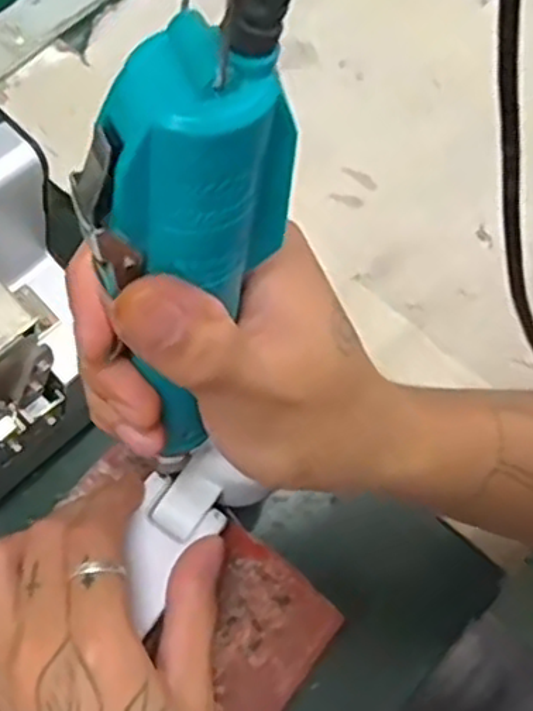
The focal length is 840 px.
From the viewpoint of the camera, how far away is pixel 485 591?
0.428 metres

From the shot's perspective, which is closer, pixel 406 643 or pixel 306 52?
pixel 406 643

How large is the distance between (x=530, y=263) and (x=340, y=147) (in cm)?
13.5

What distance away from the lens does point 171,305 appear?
208mm

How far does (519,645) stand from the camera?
1.205 metres

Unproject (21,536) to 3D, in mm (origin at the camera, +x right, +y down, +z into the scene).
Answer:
(-97, 72, 316)

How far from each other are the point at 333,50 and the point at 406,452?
0.377 meters

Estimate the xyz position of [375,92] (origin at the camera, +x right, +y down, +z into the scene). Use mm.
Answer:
(66, -169, 578)

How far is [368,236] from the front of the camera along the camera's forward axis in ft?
1.713

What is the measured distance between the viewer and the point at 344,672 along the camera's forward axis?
0.399 meters

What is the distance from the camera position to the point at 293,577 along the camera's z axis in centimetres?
37.4

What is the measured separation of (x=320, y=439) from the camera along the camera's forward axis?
26.8 cm

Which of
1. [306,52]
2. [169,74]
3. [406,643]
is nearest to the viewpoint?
[169,74]

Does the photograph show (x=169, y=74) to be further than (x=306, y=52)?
No

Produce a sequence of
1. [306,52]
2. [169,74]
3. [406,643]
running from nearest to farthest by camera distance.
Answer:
[169,74], [406,643], [306,52]

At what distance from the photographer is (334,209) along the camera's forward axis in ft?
1.732

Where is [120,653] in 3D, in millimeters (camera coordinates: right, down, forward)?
(-50, 103, 277)

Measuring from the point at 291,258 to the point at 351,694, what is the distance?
0.234 metres

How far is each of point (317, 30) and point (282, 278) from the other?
38.3cm

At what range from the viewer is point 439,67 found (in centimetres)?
59.7

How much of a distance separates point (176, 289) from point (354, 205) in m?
0.339

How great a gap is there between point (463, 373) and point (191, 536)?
0.207 m
